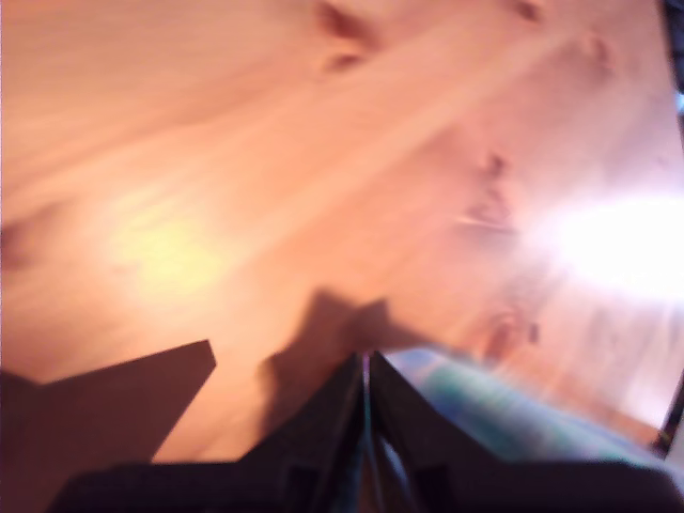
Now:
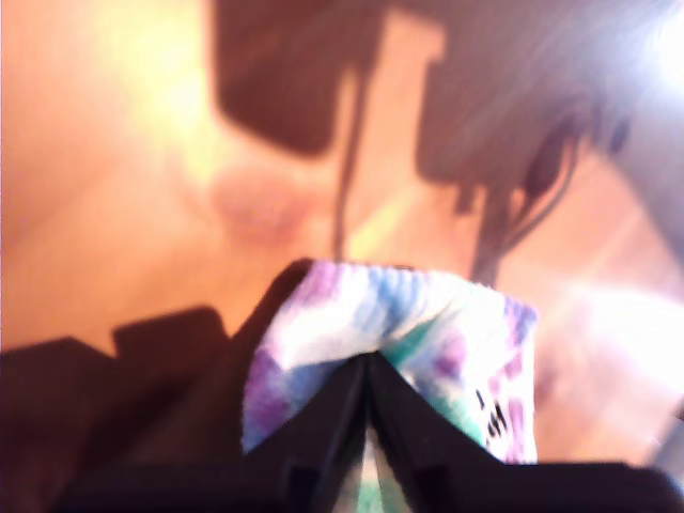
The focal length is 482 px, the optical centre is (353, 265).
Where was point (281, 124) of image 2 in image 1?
[370, 329]
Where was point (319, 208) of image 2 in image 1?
hidden
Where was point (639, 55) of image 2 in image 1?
[533, 285]
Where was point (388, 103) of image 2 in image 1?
[414, 317]
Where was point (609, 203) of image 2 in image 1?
[530, 370]
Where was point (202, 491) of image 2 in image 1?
on the gripper
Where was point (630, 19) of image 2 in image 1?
[525, 268]
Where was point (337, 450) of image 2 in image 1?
on the gripper
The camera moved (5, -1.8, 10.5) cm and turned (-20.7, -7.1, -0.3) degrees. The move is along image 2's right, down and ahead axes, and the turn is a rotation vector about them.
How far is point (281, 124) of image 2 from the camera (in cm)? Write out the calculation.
Same point in image 1: (370, 329)
Lens distortion: small
Corrected for the turn = (370, 329) rotated by (20.7, 7.1, 0.3) degrees = (432, 152)
Shift in x = 432 - 281 = 151 px
Pixels from centre = 432 - 353 = 79 px
Depth = (focal length × move right - pixels from centre × move ahead) / shift = (482 × 5 - 79 × 10.5) / 151 = (2410 - 829.5) / 151 = 1580.5 / 151 = 10.5 cm
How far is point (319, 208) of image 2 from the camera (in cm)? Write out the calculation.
Same point in image 1: hidden, so can't triangulate
Estimated depth ≈ 11.6 cm
